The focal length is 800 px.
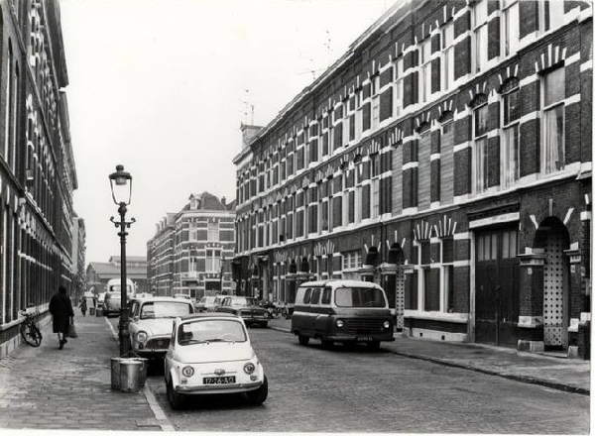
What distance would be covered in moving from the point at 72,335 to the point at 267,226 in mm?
32238

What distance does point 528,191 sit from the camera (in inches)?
862

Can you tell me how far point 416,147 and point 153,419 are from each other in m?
20.4

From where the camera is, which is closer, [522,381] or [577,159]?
[522,381]

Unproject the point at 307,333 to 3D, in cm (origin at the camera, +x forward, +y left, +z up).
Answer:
(2530, -33, -365)

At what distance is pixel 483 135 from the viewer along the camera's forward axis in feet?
81.9

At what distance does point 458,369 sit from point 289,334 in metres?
14.6

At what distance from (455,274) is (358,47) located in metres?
13.4

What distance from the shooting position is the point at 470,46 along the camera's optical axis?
84.8ft

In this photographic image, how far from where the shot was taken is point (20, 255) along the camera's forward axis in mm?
24641

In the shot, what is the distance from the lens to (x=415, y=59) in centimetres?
3033

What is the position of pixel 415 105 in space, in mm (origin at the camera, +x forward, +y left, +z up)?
(30094, -4414, 4228)

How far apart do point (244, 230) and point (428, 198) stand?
35.4 metres

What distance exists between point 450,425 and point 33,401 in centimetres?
661

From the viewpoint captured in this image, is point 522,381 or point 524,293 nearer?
point 522,381

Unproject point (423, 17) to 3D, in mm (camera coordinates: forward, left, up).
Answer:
(29312, -4626, 7347)

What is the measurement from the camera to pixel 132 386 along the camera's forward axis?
14.3m

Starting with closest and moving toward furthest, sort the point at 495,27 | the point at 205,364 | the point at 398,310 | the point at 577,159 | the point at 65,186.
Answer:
the point at 205,364
the point at 577,159
the point at 495,27
the point at 398,310
the point at 65,186

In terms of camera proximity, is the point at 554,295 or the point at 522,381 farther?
the point at 554,295

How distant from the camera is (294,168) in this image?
159 feet

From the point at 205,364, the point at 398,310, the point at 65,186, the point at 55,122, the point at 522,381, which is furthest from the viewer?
the point at 65,186

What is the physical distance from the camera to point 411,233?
30.1 metres

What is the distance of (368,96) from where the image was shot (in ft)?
116
